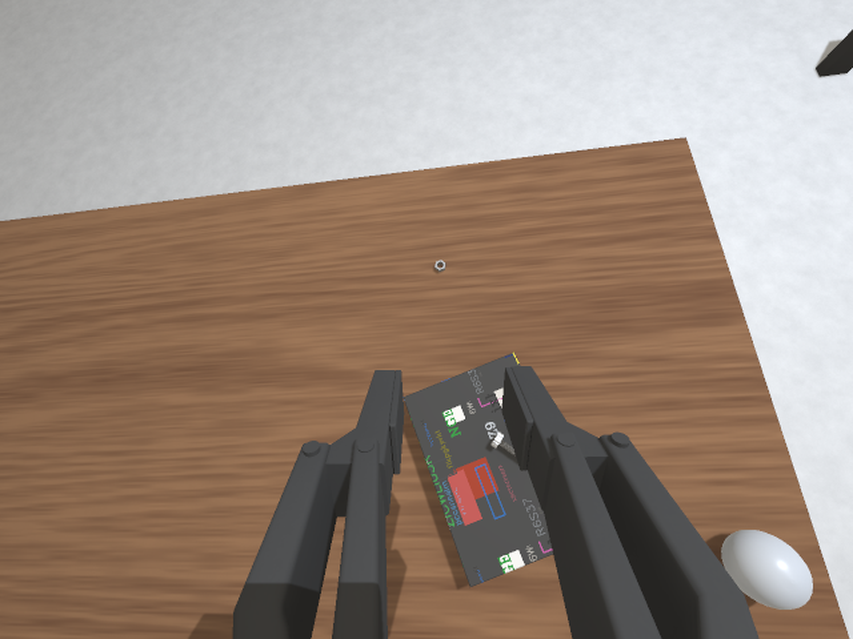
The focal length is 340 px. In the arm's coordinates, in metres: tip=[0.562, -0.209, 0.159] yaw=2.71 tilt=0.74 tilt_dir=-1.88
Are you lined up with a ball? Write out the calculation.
Ball: at (767, 569)
Going straight down, the gripper lands at: (462, 406)
Error right in the image ≈ 0.181 m
Error up in the image ≈ -0.105 m
Image right, in the arm's axes = (cos(yaw), sin(yaw)) = (cos(2.71), sin(2.71)) = (-0.908, 0.418)
Image up, in the arm's axes = (-sin(yaw), cos(yaw)) = (-0.418, -0.908)
Move = error right * image right + error up * image up = 0.181 * (-0.908, 0.418) + (-0.105) * (-0.418, -0.908) = (-0.120, 0.171) m
New position = tip + move = (0.562, -0.209) + (-0.120, 0.171) = (0.442, -0.038) m
Length of the move = sqrt((-0.120)^2 + 0.171^2) = 0.209 m
Lined up (within 0.02 m)? 0.209 >= 0.02, so no
